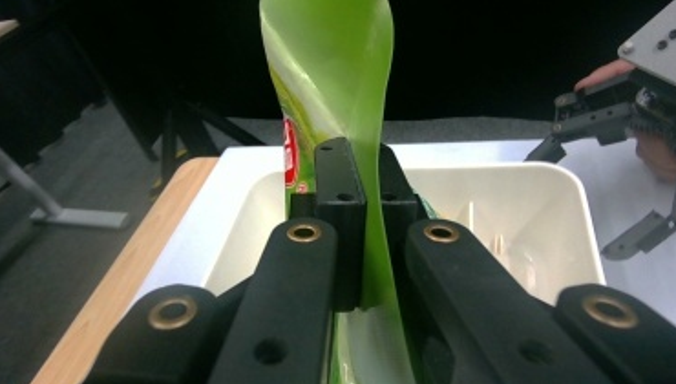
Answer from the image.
Q: Please estimate how far the point at (143, 189) lies from the point at (464, 156).
1: 283.3 cm 2: 150.8 cm
A: 2
Q: Order the point at (464, 156) and the point at (304, 264) by distance to the camera: which is closest?
1: the point at (464, 156) 2: the point at (304, 264)
A: 2
Q: Which is closer: the point at (488, 234), the point at (57, 154)?
1: the point at (57, 154) 2: the point at (488, 234)
A: 2
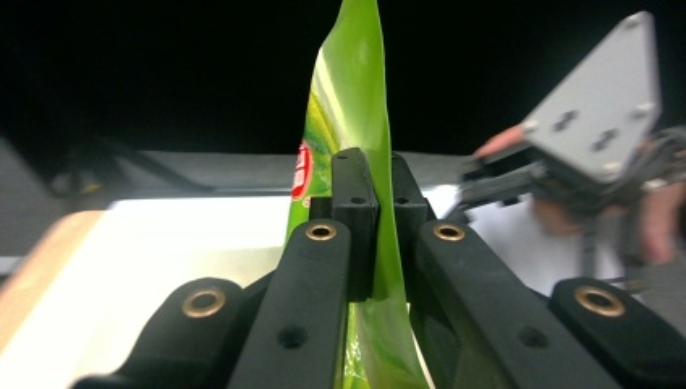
Q: Please estimate how far the point at (334, 245) lies from the point at (151, 109).
1: 265.9 cm 2: 130.3 cm
A: 2
Q: Order the point at (334, 245) and the point at (222, 154) by distance to the camera: which is closest?
1: the point at (222, 154) 2: the point at (334, 245)
A: 2
Q: Which is closer: the point at (549, 276), the point at (50, 203)?
1: the point at (50, 203) 2: the point at (549, 276)
A: 2
